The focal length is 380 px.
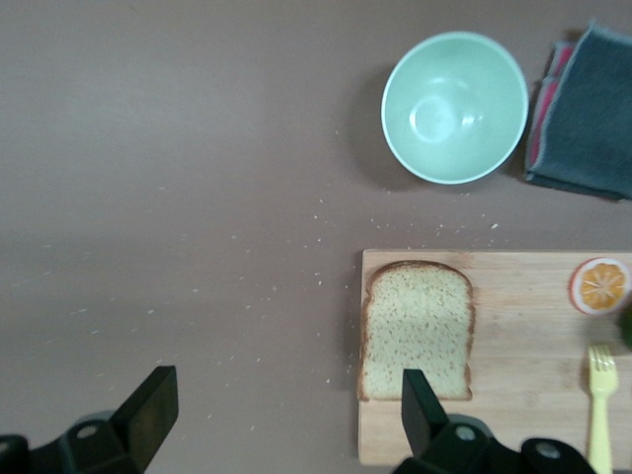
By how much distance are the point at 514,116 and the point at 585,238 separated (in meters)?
0.157

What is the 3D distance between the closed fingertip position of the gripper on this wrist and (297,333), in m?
0.245

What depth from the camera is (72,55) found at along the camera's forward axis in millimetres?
366

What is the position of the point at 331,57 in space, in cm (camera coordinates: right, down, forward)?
(1.2, -17.1, 35.9)

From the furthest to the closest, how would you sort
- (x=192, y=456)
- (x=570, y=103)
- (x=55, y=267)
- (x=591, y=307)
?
(x=192, y=456)
(x=55, y=267)
(x=591, y=307)
(x=570, y=103)

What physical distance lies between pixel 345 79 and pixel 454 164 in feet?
0.427

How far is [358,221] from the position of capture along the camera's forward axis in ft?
1.262

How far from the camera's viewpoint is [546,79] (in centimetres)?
35.1

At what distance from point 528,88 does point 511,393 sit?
1.003 feet

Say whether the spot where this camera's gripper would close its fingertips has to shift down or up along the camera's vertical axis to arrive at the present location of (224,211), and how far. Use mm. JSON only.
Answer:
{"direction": "up", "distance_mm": 87}

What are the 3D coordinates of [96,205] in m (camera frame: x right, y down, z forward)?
(-0.228, -0.034, 0.389)

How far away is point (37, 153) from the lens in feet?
1.253

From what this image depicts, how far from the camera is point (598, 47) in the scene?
0.340 metres

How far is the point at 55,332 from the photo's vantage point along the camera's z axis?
413mm

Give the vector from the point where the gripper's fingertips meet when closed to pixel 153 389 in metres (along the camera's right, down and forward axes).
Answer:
(-0.045, -0.008, -0.035)

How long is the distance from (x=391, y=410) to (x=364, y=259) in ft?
0.544

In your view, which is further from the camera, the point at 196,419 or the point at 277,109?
the point at 196,419

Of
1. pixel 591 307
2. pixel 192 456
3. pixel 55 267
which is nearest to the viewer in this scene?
pixel 591 307

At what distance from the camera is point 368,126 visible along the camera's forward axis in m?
0.369

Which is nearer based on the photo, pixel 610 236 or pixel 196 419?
pixel 610 236

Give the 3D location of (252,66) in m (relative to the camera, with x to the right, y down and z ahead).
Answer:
(-0.063, -0.164, 0.363)

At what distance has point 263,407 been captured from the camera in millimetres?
420

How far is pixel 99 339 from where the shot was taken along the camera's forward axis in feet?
1.354

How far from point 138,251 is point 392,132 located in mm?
280

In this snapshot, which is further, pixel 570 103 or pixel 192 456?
pixel 192 456

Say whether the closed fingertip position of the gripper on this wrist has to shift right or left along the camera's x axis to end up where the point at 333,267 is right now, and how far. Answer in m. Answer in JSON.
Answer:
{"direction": "right", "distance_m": 0.026}

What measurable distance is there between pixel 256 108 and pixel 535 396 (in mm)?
409
